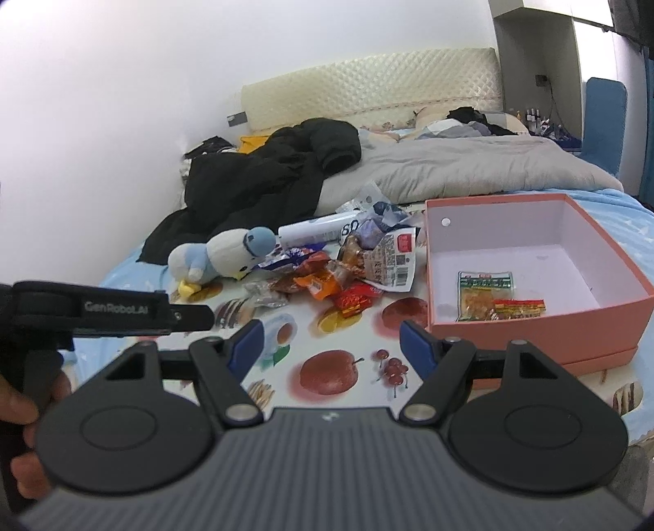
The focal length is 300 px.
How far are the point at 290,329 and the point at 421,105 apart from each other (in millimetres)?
1806

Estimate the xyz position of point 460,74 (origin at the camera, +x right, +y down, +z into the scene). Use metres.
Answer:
(0.850, -1.177, 1.611)

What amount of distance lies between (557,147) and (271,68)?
1.879 m

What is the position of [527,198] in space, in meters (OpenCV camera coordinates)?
(0.380, -0.106, 0.493)

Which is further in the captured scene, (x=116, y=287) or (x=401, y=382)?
(x=116, y=287)

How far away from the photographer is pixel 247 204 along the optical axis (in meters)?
0.842

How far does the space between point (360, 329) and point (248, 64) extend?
7.090ft

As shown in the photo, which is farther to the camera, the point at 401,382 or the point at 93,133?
the point at 93,133

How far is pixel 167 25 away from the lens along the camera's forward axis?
1537mm

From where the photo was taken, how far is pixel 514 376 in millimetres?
63

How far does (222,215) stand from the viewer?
83.8cm

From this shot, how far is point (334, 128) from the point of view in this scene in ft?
3.096

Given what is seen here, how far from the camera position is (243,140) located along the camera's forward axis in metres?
1.989

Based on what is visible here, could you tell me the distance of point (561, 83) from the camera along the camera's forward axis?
1313mm

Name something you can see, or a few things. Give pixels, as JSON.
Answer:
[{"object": "box", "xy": [604, 311]}]

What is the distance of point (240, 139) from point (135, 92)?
0.854 m

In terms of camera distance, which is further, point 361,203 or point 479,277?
point 361,203

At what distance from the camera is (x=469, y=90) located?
1.653m
